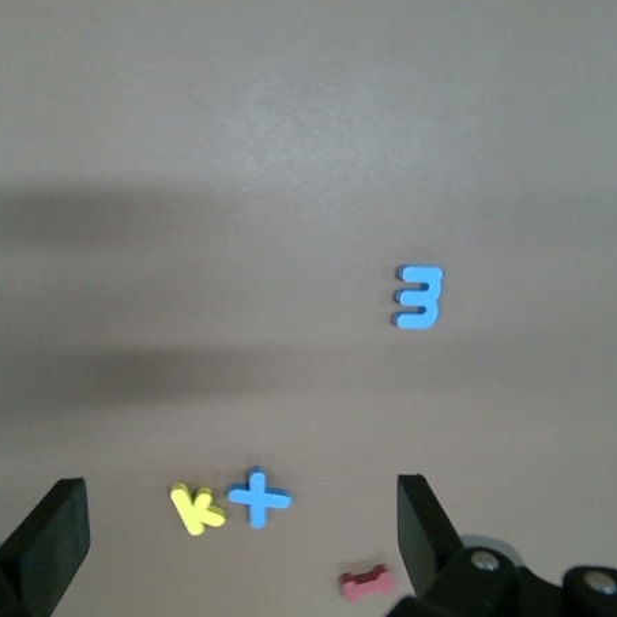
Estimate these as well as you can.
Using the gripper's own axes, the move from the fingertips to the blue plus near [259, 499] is 0.1cm to the right, 8.1cm down and 14.2cm forward.
